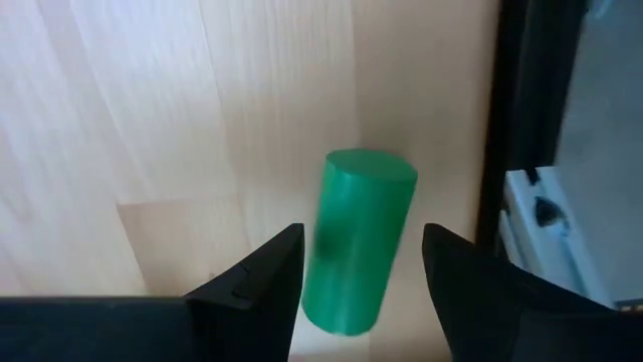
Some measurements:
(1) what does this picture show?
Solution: it's a close view of a green cylinder on a pale wood surface, with a black gripper reaching in around it.
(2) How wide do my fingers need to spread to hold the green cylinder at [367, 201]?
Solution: around 2.9 cm
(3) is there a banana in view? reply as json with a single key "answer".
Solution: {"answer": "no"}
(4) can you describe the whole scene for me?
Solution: a green cylinder lies on a light wooden surface, between two dark gripper fingers at the bottom of the view. along the right side there's a black strip, with a white piece and a greyish area next to it.
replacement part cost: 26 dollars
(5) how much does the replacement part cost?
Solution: the replacement part costs 26 dollars.
